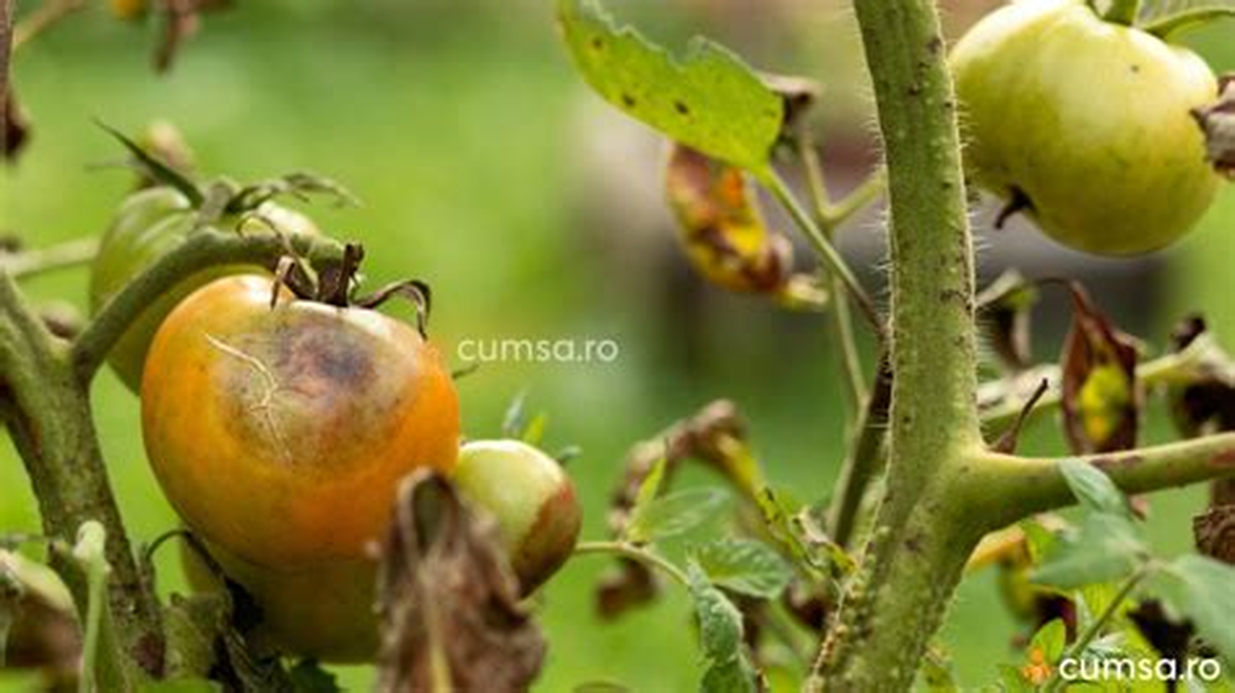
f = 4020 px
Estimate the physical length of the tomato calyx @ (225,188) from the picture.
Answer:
5.6 centimeters
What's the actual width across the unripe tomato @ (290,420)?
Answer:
5.9 centimeters
